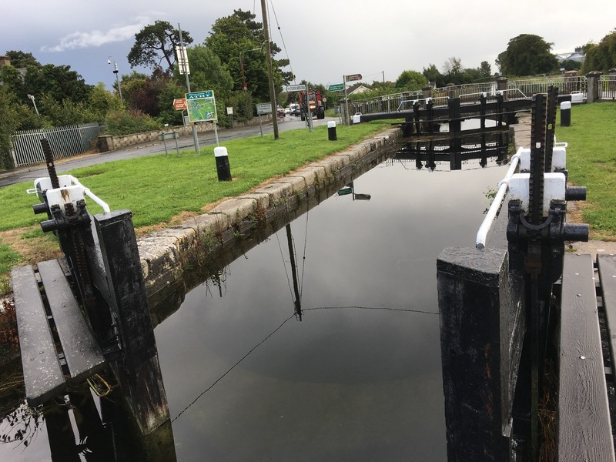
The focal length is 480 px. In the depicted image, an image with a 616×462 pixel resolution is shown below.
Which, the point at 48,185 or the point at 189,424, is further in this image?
the point at 48,185

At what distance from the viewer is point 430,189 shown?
9180mm

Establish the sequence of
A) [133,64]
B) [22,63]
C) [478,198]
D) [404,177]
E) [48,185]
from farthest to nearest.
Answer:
[133,64], [22,63], [404,177], [478,198], [48,185]

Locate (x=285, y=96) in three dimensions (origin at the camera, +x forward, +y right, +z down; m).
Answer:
(58.84, -2.76, -16.34)

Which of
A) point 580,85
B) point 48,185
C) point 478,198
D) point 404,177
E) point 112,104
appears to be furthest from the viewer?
point 112,104

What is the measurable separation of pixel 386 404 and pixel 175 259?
125 inches

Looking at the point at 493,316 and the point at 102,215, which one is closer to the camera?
the point at 493,316

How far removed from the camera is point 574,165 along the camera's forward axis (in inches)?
290

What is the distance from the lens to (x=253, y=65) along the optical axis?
37938mm

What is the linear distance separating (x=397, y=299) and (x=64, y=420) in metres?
2.89

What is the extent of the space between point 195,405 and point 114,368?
71 cm

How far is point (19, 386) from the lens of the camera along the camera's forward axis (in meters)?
3.66

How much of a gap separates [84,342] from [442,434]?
226 cm

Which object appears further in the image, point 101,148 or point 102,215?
point 101,148

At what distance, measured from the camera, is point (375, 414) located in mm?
3064

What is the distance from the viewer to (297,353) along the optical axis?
12.7ft

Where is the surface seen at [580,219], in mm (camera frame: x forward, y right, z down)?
(4828, 2715, -119)

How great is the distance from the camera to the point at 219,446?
9.70ft

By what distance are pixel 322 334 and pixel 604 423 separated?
2.58m

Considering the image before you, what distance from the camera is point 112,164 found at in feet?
46.8

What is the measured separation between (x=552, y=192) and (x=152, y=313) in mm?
3939

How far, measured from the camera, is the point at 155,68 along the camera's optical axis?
1914 inches

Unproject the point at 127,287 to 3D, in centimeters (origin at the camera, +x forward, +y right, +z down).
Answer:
(284, -106, 33)
